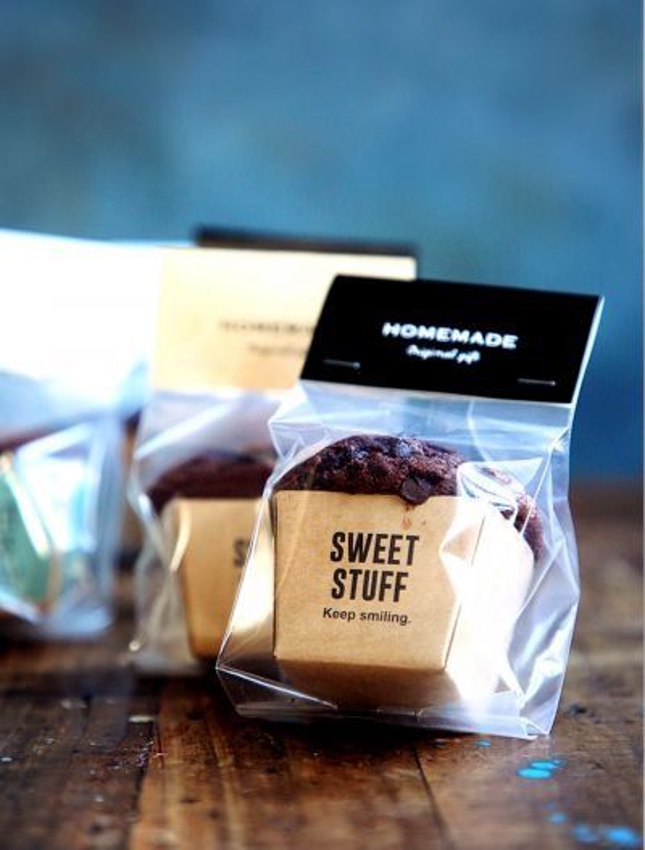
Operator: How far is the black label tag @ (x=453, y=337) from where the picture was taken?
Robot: 23.5 in
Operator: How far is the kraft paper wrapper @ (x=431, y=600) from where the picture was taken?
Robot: 21.5 in
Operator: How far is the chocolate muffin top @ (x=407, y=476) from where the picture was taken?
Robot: 21.7 in
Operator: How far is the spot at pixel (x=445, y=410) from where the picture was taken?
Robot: 23.5 in
